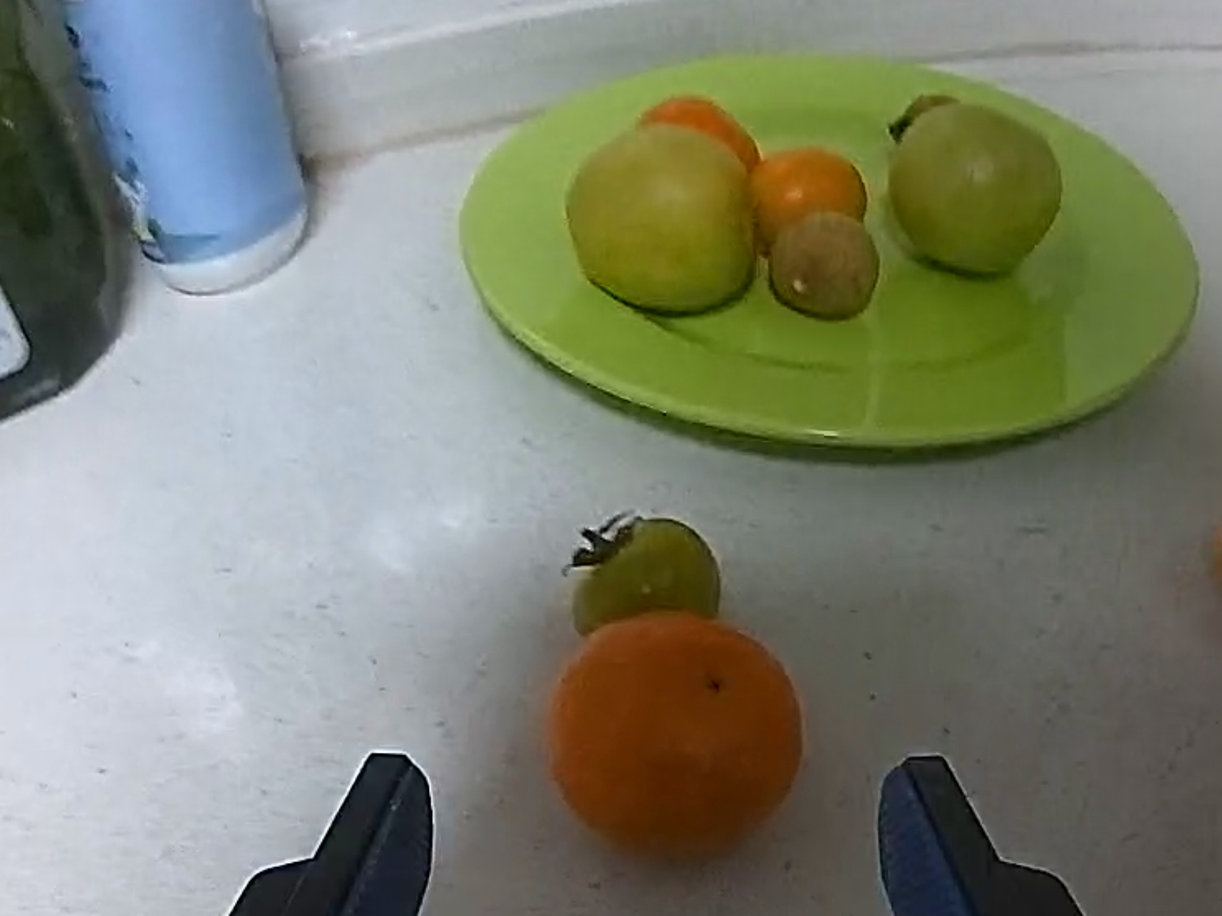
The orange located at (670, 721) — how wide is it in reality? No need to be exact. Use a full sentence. The orange located at (670, 721) is roughly 4 cm across.
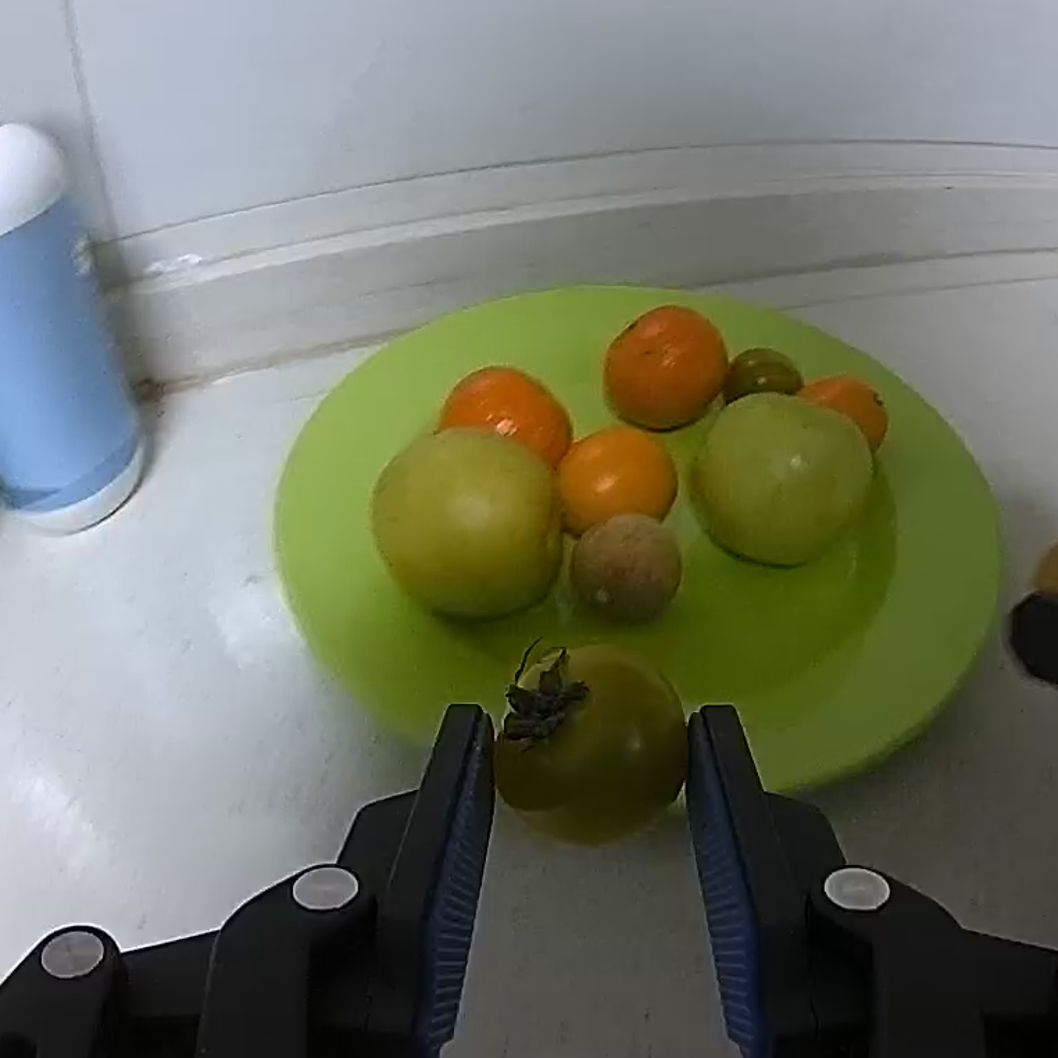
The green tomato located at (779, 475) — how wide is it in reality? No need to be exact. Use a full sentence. The green tomato located at (779, 475) is roughly 5 cm across.
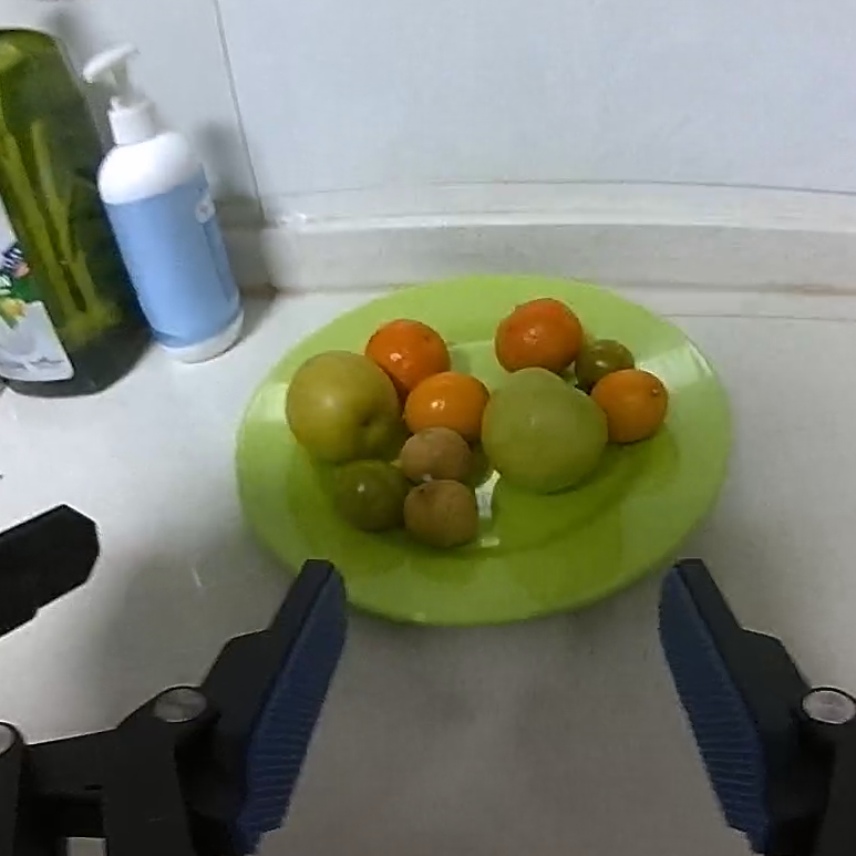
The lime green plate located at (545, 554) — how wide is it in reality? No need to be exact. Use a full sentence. The lime green plate located at (545, 554) is roughly 22 cm across.
